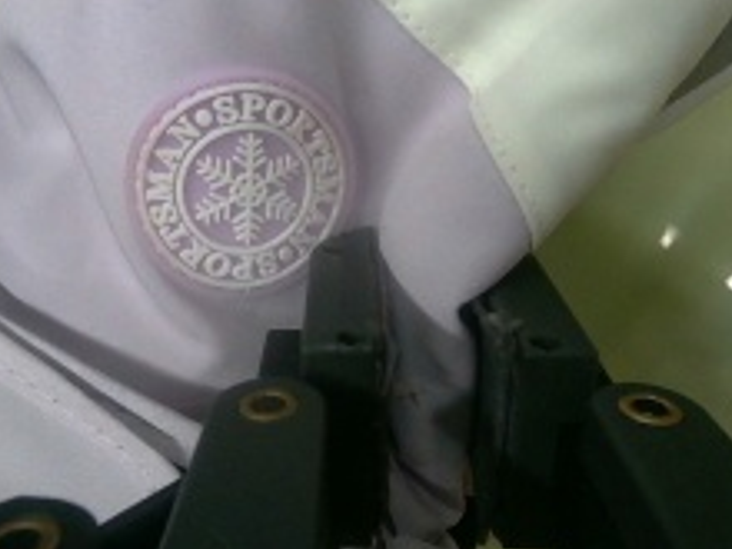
Estimate the camera's range to pixel [514, 331]. Answer in centimetres. No need to be exact.
Around 8 cm
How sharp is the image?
The image is rather soft and slightly blurry.
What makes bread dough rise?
Yeast
Please report the distance between the lens and pixel [118, 211]. Answer in centimetres. No need to be exact.
Around 9 cm
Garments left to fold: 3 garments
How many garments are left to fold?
3 garments
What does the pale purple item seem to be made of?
Fabric
Depth-wise, pixel [633, 88] or pixel [713, 334]: which comes first?
Pixel [633, 88]
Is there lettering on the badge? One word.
Yes
How far is the round snowflake badge @ [244, 187] from me, looking through this camera? Answer in centimetres. No need to be exact.
Around 9 cm
